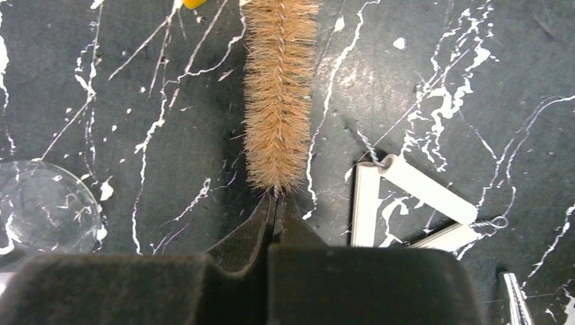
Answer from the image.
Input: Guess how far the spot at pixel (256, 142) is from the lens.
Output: Somewhere near 5.2 in.
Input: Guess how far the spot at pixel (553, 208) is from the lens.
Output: Somewhere near 6.2 in.
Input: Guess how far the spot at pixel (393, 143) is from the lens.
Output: Somewhere near 5.8 in.
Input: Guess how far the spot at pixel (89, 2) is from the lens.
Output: Somewhere near 5.0 in.
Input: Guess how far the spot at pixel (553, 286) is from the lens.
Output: Somewhere near 6.8 in.
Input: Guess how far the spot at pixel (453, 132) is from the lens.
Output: Somewhere near 5.8 in.
